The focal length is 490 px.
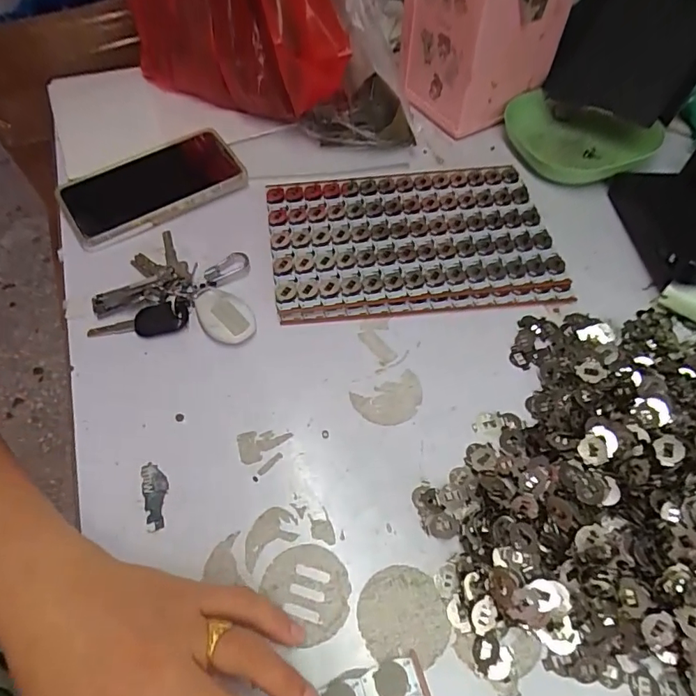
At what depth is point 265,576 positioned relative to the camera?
0.30 metres

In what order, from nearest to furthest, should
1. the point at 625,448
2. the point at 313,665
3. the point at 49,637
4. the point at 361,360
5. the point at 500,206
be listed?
the point at 49,637
the point at 313,665
the point at 625,448
the point at 361,360
the point at 500,206

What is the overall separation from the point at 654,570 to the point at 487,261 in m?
0.25

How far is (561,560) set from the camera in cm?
29.3

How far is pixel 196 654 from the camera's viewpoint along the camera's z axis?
0.24m

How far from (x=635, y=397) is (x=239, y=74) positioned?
1.729 ft

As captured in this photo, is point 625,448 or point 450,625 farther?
point 625,448

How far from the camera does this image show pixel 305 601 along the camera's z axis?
0.29 metres

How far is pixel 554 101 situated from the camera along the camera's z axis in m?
0.52

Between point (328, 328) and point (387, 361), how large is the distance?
5.8cm

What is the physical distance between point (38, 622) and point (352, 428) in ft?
0.68

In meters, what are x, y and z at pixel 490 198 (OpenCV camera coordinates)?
(0.134, -0.141, 0.461)

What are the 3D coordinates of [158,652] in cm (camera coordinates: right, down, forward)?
(-9.1, 14.7, 23.6)

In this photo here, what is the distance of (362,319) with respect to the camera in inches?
15.86

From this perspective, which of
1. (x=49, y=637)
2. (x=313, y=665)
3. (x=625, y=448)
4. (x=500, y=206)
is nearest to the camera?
(x=49, y=637)

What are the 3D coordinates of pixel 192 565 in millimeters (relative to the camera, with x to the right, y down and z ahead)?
(-96, 135, 303)

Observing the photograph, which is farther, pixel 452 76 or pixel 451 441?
pixel 452 76

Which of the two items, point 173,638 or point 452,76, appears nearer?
point 173,638

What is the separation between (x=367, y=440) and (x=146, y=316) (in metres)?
0.20

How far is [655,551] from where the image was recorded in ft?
0.92

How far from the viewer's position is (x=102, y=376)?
37.6cm

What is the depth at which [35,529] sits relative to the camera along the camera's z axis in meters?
0.27

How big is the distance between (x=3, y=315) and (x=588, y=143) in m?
1.47
